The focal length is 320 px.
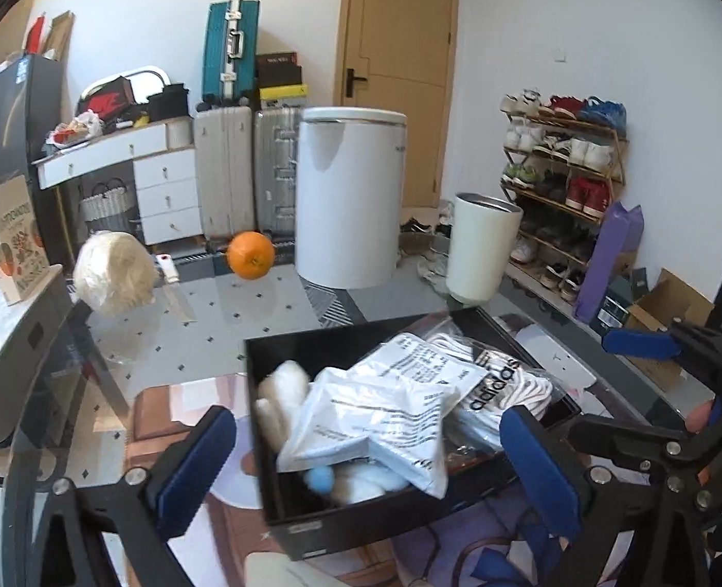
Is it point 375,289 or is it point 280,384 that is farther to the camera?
point 375,289

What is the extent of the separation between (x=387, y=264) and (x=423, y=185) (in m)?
2.24

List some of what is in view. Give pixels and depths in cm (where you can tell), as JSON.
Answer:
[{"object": "small blue ball", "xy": [322, 480], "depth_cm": 11.8}, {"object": "white packet", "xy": [371, 422], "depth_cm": 14.4}, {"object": "plush", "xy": [280, 391], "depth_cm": 17.3}, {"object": "box", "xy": [288, 488]}, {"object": "counter", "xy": [201, 308], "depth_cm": 34.5}, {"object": "knife", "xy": [178, 293], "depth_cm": 37.3}]

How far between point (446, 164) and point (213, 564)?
8.764ft

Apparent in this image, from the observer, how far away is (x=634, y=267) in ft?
3.51

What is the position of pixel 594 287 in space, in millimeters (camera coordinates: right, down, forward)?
(1025, -47, 1118)

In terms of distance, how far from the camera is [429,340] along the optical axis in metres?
0.21

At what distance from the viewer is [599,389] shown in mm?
252

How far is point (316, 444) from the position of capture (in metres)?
0.13

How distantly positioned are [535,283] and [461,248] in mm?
1377

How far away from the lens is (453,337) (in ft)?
0.68

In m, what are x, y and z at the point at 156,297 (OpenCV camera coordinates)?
(-0.274, 0.000, 0.360)

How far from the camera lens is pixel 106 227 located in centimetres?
132.2

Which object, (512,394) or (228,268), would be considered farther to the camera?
(228,268)

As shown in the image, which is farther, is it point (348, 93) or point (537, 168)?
point (348, 93)

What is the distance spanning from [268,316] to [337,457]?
0.786 ft

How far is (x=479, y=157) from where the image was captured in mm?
2015

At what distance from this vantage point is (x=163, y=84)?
4.271ft
